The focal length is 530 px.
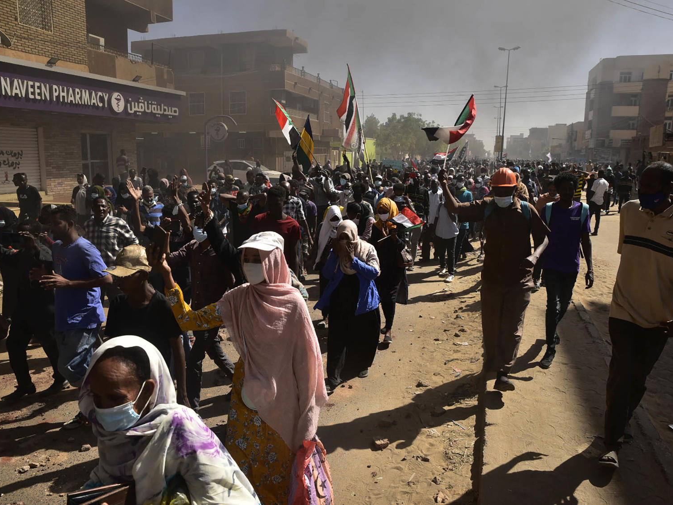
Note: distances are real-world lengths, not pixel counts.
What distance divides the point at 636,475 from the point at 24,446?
14.8ft

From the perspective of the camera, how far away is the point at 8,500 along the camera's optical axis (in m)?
3.55

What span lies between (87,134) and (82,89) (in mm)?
2263

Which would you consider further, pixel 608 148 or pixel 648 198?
pixel 608 148

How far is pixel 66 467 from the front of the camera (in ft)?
12.9

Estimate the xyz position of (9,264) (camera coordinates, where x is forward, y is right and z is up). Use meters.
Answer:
(5.22, -3.27, -0.12)

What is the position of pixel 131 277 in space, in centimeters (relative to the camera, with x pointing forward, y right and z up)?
(340, -133, -16)

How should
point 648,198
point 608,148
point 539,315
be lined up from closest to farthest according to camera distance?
point 648,198, point 539,315, point 608,148

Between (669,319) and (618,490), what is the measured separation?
3.60 ft

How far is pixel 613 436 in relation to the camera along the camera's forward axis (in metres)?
3.46

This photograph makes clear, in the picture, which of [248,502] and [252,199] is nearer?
[248,502]

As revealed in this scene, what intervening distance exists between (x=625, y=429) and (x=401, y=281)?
306 cm

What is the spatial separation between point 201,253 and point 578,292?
21.0ft

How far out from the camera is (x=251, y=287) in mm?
3014

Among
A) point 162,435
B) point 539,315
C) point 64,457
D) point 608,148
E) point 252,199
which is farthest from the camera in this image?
point 608,148

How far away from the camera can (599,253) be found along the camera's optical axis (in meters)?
12.0

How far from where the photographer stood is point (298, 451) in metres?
2.84

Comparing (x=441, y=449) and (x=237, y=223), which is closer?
(x=441, y=449)

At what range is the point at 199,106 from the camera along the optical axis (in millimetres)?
40253

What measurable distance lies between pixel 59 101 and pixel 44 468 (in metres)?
16.4

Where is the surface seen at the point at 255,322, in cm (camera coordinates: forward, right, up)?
(292, -45, -39)

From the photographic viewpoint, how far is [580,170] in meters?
17.6

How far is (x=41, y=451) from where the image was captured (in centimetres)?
415
